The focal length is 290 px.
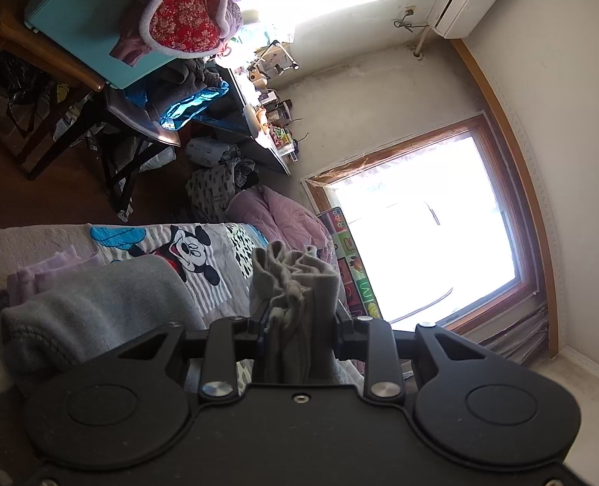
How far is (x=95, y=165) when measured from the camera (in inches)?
39.33

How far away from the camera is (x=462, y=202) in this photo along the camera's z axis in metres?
1.877

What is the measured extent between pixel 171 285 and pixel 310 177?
175.9cm

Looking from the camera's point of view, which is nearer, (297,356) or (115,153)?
(297,356)

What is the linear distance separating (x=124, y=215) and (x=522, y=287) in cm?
285.3

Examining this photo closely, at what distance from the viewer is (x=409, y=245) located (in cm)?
191.4

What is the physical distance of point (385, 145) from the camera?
1.868m

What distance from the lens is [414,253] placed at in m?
1.912

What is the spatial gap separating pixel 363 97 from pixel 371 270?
1271 millimetres

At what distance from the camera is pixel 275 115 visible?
66.04 inches

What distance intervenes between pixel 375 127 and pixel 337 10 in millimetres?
902

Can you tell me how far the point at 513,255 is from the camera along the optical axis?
1.881m

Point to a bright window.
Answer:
(426, 243)

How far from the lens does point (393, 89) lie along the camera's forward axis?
1.832 metres

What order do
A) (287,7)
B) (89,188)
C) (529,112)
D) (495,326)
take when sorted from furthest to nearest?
(495,326) → (529,112) → (287,7) → (89,188)

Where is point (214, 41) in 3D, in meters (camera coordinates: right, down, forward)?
(-0.215, -0.506, 0.559)

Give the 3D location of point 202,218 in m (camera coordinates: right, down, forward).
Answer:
(-0.558, -0.137, 1.561)

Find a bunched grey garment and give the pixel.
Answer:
[296, 284]

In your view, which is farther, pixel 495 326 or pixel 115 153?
pixel 495 326
